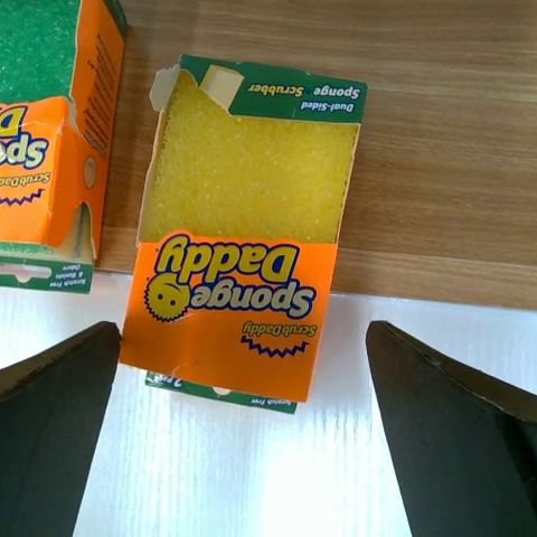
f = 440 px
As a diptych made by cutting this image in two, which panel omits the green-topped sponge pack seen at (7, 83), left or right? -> right
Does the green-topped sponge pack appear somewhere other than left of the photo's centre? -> no
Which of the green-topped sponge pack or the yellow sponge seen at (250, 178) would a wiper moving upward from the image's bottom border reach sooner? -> the yellow sponge
